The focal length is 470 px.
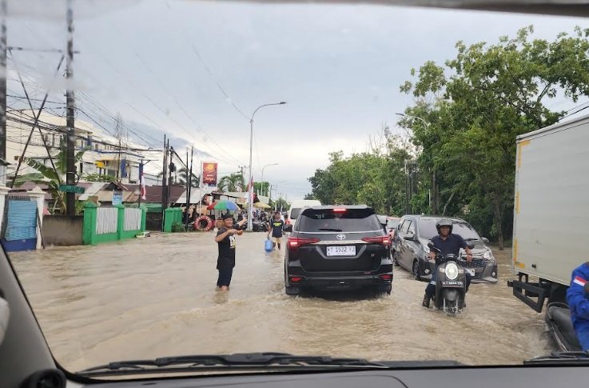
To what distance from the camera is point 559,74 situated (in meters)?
16.6

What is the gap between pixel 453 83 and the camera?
1923cm

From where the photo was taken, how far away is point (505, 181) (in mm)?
21359

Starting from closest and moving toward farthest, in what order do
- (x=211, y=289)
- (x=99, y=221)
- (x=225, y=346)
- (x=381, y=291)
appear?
(x=225, y=346), (x=381, y=291), (x=211, y=289), (x=99, y=221)

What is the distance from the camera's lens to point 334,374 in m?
2.13

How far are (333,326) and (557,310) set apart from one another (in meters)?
2.68

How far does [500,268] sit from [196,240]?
16.2 meters

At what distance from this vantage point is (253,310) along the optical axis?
729 cm

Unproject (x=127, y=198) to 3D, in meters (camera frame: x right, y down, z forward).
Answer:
(-13.72, 0.39, 38.41)

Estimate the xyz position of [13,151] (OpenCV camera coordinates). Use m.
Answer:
(-6.98, -1.05, 11.63)

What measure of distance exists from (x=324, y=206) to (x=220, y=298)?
2.55 metres

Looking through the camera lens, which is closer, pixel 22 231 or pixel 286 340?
pixel 286 340

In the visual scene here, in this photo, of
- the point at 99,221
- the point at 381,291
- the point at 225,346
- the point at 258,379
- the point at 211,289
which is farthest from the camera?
the point at 99,221

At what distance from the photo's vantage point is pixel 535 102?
57.4 ft

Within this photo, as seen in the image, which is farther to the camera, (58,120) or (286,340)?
(58,120)

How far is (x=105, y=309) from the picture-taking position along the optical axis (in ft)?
24.6

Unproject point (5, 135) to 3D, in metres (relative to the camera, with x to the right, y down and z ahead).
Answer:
(-3.88, -0.79, 6.29)

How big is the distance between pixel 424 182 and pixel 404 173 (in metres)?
2.37

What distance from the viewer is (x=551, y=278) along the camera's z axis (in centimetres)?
570

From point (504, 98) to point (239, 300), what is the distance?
47.1 ft

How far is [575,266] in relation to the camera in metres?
5.25

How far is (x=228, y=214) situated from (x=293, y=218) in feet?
29.9

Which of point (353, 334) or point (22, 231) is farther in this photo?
point (22, 231)
